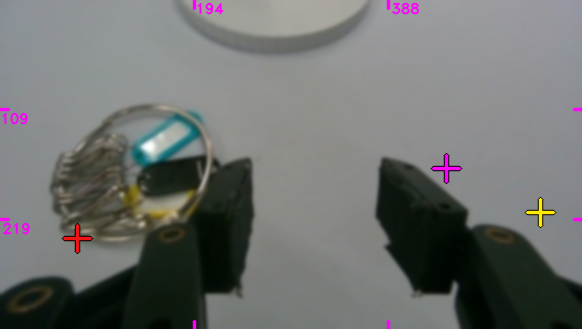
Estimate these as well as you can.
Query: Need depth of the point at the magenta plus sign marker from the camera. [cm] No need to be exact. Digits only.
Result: 19
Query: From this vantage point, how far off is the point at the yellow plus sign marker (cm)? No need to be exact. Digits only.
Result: 18
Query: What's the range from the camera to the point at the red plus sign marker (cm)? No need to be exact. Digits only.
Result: 16
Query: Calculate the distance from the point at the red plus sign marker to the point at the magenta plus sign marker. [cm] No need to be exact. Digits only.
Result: 22
